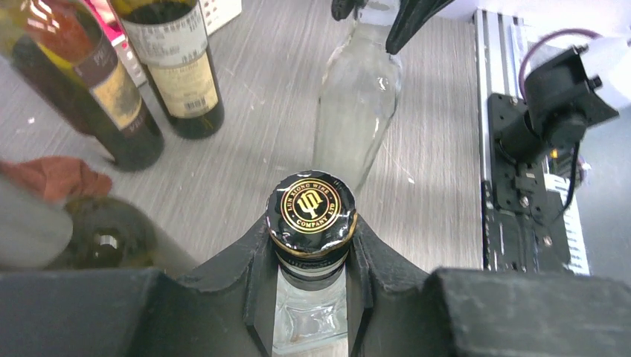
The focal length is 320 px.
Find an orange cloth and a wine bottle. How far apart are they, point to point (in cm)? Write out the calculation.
Orange cloth: pixel (58, 178), depth: about 34.0 cm
Wine bottle: pixel (163, 22), depth: about 26.6 cm
Offset in the image plane: about 19.7 cm
Depth offset = 34.0 - 26.6 = 7.4 cm
Straight-line distance = sqrt(offset in the image plane^2 + depth offset^2) = sqrt(19.7^2 + 7.4^2) = 21.0 cm
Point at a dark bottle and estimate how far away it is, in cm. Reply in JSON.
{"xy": [97, 234], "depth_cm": 15.9}
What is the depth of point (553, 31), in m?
0.596
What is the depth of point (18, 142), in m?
0.395
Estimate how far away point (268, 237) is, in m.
0.110
